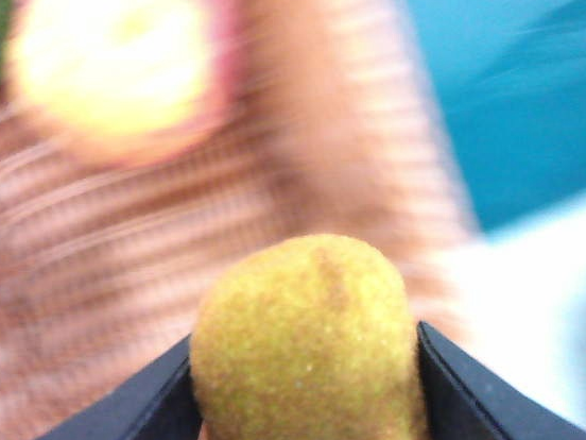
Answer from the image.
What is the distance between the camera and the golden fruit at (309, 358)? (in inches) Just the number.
3.5
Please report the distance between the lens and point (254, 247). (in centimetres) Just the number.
21.3
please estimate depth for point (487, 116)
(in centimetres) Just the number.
23.9
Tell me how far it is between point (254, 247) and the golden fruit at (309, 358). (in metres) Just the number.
0.127
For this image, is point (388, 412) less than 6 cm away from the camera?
No
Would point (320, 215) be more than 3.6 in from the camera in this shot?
Yes
